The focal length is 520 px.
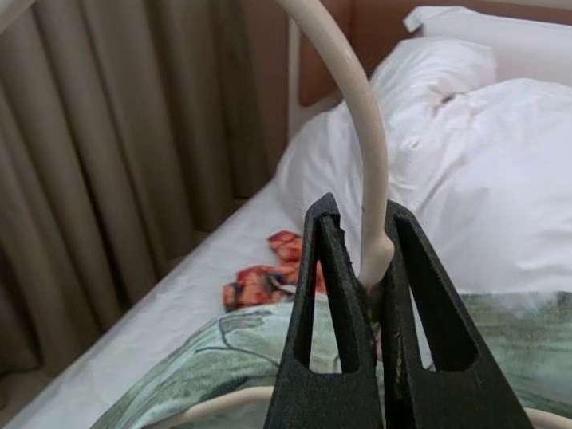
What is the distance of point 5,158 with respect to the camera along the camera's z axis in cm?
145.5

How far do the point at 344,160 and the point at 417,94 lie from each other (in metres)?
0.23

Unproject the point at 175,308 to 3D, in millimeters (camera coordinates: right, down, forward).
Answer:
(-236, 202, 1117)

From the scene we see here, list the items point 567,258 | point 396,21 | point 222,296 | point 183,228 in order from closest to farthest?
point 567,258
point 222,296
point 396,21
point 183,228

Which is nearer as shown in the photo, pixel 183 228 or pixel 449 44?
pixel 449 44

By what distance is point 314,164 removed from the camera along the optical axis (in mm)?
1237

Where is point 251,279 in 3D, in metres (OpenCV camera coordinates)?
(-0.072, 0.138, 1.092)

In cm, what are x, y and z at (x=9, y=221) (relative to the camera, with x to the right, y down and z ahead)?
(-78.9, 2.1, 152.2)

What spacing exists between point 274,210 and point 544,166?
69.7cm

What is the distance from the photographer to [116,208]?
1.77 metres

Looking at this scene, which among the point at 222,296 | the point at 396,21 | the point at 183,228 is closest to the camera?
the point at 222,296

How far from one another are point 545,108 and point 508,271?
1.120ft

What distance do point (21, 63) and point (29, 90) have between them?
0.07m

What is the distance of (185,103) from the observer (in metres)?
1.97

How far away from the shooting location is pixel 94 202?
1760 millimetres

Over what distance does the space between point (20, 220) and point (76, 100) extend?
39.3cm

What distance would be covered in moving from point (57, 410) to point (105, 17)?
4.129 feet

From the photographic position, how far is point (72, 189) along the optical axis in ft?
5.42

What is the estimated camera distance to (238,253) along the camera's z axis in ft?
4.10

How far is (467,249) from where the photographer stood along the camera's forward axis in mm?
888

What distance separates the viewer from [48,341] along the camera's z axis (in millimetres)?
1708

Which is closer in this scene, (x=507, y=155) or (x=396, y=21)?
(x=507, y=155)
